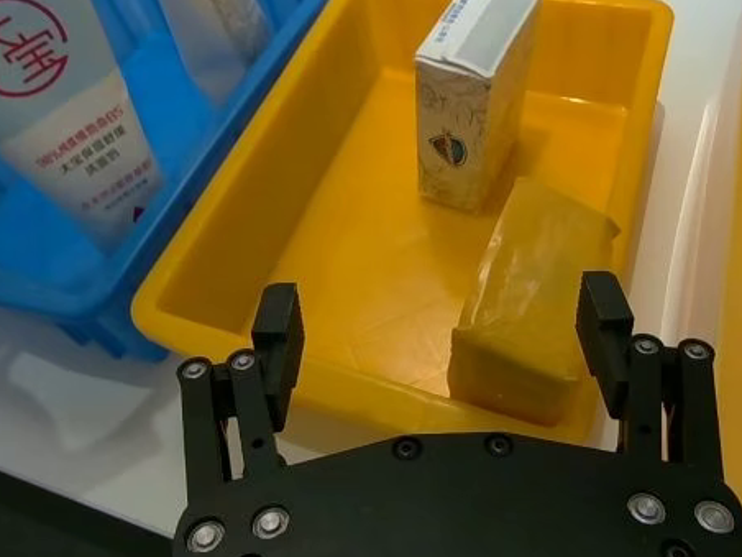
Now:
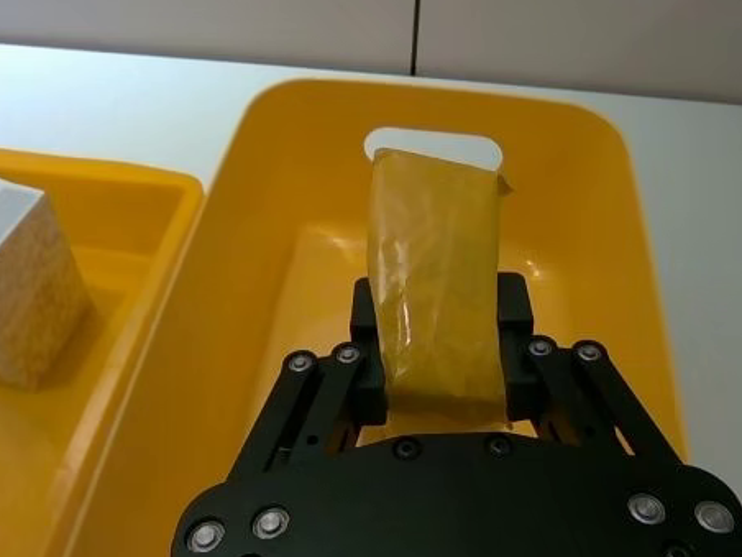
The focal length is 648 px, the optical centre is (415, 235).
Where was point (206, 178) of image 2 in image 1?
hidden
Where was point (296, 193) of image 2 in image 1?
out of view
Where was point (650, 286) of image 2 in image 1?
out of view
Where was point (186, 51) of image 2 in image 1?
out of view
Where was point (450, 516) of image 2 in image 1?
on the gripper
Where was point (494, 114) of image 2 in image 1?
out of view
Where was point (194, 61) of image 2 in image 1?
out of view
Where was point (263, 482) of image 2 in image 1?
on the gripper
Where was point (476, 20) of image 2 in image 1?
out of view
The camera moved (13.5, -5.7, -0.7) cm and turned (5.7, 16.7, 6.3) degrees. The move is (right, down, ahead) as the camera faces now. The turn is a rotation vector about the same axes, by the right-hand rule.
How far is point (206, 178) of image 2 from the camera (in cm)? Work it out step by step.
Same point in image 1: hidden, so can't triangulate
Estimated depth ≈ 45.0 cm
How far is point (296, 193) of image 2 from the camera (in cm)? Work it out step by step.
Same point in image 1: out of view, so can't triangulate
Estimated depth ≈ 39.6 cm
